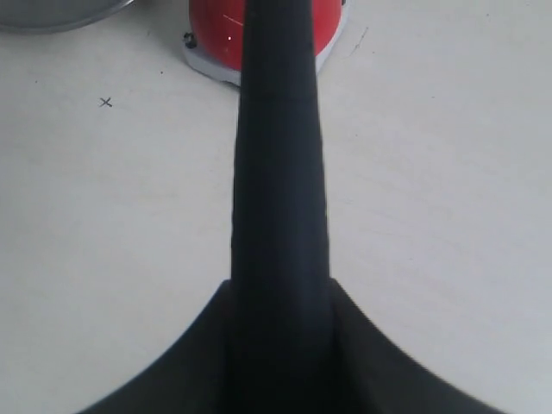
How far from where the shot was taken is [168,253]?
27.1 cm

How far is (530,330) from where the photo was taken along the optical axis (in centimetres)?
25.7

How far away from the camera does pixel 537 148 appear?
27.6 cm

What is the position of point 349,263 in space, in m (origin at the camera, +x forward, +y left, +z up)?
(0.266, -0.047, -0.046)

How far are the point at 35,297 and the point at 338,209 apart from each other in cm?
19.8

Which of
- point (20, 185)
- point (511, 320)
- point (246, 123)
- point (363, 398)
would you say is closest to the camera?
point (363, 398)

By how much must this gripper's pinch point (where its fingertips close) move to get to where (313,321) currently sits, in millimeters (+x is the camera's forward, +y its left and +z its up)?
(-37, -6, 8)

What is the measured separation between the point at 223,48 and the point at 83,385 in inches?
8.56

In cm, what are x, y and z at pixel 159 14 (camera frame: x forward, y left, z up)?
(30.0, 8.1, 12.3)

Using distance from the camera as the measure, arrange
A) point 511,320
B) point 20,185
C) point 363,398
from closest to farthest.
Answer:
1. point 363,398
2. point 511,320
3. point 20,185

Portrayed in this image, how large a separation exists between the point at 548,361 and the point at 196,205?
0.23 metres

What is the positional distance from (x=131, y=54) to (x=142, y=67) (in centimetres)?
1.3

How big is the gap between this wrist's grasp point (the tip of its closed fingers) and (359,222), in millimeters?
160

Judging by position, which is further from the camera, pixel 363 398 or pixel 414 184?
pixel 414 184

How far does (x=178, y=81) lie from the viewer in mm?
291

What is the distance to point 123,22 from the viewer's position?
11.80 inches

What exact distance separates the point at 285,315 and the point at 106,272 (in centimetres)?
22.0

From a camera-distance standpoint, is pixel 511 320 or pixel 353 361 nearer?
pixel 353 361

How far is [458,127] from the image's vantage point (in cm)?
27.9

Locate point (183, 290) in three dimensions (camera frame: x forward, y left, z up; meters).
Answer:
(0.266, 0.057, -0.062)

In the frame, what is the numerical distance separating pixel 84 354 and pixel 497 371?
24.7 cm

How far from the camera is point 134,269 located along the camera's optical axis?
0.885 ft

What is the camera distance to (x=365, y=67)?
0.29 m

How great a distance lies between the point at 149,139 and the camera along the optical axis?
0.28 metres

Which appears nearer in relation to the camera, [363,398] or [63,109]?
[363,398]

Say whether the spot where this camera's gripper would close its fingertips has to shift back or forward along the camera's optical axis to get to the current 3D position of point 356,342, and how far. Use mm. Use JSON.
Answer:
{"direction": "back", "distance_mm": 40}

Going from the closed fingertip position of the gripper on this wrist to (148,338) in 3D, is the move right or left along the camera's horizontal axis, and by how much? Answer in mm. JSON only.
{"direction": "left", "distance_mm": 79}
